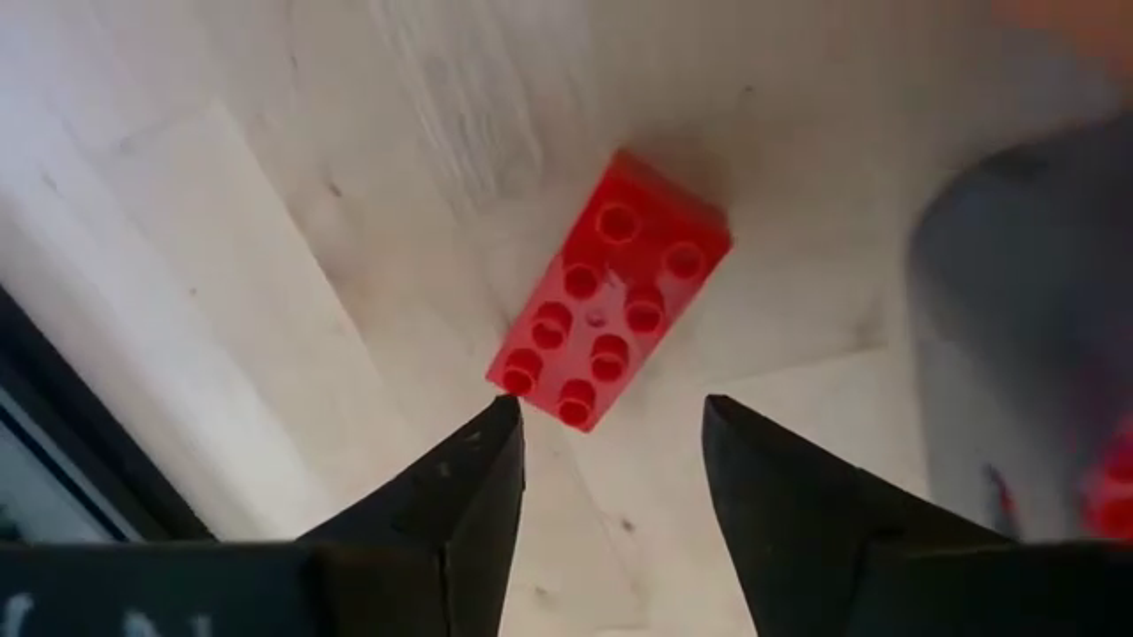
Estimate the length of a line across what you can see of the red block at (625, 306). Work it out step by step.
Real span ≈ 3.0 cm
Opposite edges: (551, 262), (667, 331)
Span in pixels = √((667 - 551)² + (331 - 262)²) = 135 px
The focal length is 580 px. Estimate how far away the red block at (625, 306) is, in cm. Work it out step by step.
Distance from the camera = focal length · real span / span in pixels = 580 · 3.0 / 135 = 12.9 cm
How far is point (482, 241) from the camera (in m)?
0.147
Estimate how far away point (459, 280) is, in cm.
15.4
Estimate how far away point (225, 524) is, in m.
0.222
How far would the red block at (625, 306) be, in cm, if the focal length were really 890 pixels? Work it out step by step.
Distance from the camera = focal length · real span / span in pixels = 890 · 3.0 / 135 = 19.8 cm
